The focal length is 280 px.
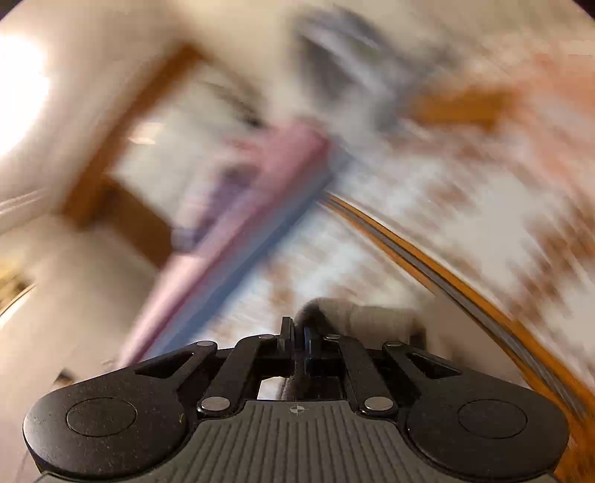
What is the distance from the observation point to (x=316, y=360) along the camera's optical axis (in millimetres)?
87

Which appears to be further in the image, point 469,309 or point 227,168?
point 227,168

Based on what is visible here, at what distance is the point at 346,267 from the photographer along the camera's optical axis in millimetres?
394

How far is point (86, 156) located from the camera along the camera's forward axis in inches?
114.03

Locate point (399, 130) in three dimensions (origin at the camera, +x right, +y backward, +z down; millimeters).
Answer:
(235, -568, -290)

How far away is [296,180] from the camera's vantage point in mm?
1049

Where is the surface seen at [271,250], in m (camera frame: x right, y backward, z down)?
(-0.105, -1.074, -0.022)

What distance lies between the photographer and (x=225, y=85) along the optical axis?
9.777ft

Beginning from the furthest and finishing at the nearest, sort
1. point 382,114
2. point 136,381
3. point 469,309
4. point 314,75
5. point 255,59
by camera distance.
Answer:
point 255,59
point 314,75
point 382,114
point 469,309
point 136,381

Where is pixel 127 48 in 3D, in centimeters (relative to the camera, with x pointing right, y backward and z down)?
(-214.1, -222.9, -260.2)

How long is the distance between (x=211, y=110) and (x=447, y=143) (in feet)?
11.433

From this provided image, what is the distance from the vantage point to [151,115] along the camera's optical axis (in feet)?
9.749

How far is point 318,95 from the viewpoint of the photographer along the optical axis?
1.041 meters

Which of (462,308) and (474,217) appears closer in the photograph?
(462,308)

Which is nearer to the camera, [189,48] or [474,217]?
[474,217]

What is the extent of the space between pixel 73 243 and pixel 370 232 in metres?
4.467

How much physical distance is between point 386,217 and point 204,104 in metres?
3.536

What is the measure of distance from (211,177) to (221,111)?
2.537 m

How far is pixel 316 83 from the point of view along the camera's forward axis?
1.011 metres

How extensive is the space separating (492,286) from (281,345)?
0.193 m

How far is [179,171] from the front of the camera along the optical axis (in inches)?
131.62

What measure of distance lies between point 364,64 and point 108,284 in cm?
396.1

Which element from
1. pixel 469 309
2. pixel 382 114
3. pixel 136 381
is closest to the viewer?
pixel 136 381
